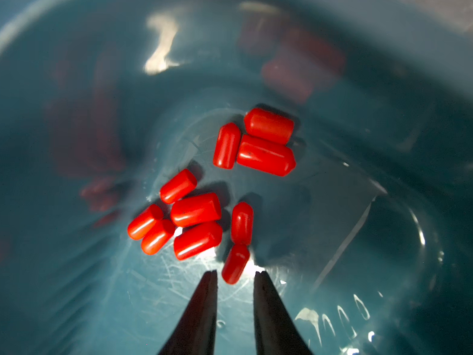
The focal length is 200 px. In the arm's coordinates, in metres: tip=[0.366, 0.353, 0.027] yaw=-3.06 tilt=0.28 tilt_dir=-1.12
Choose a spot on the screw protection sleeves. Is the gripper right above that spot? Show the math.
Screw protection sleeves: pixel (196, 212)
Where the gripper would land: (234, 282)
Error right in the picture: about -0.017 m
Error up in the picture: about 0.033 m
Picture right, in the arm's axes = (cos(yaw), sin(yaw)) = (cos(-3.06), sin(-3.06)) = (-0.997, -0.082)
Picture up, in the arm's axes = (-sin(yaw), cos(yaw)) = (0.082, -0.997)
Move = error right * picture right + error up * picture up = -0.017 * (-0.997, -0.082) + 0.033 * (0.082, -0.997) = (0.020, -0.032) m
Target = tip + move = (0.366, 0.353) + (0.020, -0.032) = (0.386, 0.321) m
Length of the move = sqrt(0.020^2 + (-0.032)^2) = 0.038 m
Lined up (within 0.02 m)? 0.038 >= 0.02, so no
